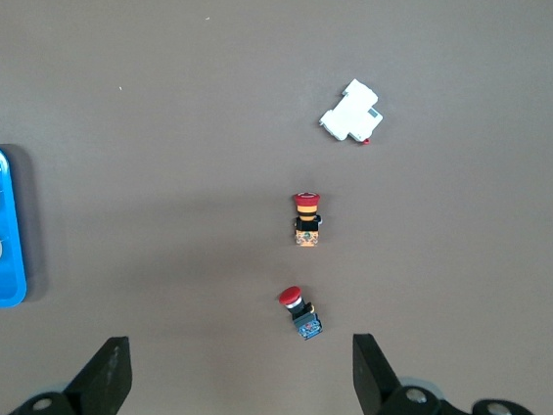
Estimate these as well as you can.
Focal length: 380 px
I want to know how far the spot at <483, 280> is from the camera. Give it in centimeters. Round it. ~60 cm.
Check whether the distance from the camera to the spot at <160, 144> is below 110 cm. Yes.
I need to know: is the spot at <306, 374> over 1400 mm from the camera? No.
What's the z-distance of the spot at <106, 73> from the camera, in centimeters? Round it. ~56 cm.
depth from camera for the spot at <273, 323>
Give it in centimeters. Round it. ~62 cm.
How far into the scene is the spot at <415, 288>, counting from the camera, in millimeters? ~602 mm.
